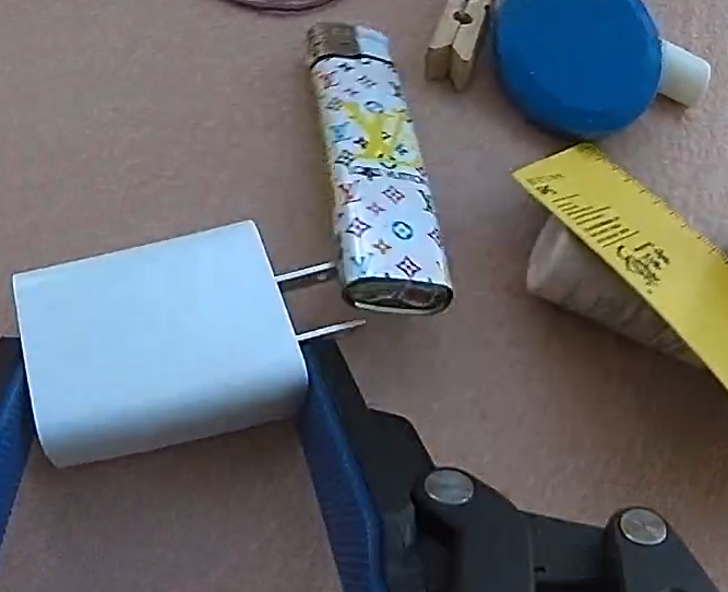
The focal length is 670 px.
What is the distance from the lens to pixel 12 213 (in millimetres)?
137

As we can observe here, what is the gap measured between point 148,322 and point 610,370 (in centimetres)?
10.2

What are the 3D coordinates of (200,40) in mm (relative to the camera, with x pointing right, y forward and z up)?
(-43, 169, 69)

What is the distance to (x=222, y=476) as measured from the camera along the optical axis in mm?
124

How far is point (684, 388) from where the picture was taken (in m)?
0.150

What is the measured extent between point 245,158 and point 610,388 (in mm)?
101

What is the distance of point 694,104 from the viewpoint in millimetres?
188

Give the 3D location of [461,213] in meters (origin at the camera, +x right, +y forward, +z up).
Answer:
(0.023, 0.159, 0.019)

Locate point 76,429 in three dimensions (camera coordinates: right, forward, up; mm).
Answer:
(-45, 101, -23)

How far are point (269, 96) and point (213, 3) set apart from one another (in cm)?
3.9

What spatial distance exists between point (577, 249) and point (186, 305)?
0.080 m

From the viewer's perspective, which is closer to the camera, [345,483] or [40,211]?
[345,483]

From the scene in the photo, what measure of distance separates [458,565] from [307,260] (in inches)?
3.33

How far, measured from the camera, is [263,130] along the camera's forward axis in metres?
0.159

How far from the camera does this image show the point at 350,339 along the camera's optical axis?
0.141 m

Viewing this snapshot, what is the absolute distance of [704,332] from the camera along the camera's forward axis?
4.92 inches

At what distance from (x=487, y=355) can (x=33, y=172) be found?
11.2 centimetres

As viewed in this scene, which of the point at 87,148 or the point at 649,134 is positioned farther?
the point at 649,134

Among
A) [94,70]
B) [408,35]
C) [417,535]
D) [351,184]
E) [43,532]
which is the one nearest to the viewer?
[417,535]

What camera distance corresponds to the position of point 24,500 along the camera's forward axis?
0.371 feet

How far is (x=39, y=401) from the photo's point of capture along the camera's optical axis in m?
0.100

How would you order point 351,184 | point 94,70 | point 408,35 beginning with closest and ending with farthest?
point 351,184, point 94,70, point 408,35
